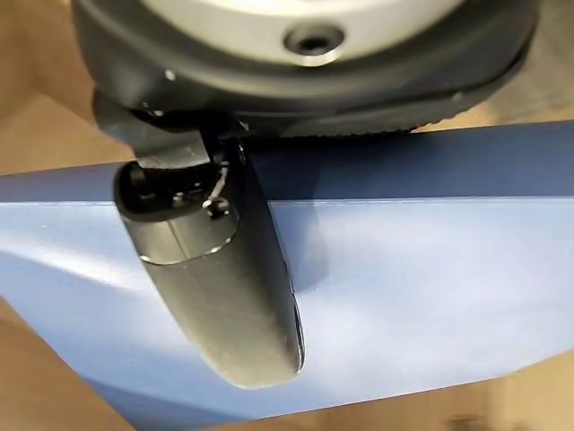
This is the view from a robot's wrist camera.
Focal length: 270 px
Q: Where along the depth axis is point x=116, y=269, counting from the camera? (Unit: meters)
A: 0.114
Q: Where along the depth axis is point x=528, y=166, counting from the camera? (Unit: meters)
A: 0.082
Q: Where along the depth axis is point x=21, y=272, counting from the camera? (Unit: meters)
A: 0.120
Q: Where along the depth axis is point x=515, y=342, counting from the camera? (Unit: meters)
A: 0.125
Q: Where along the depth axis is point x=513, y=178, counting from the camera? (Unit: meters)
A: 0.080
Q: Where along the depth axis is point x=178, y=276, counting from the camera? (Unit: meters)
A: 0.062
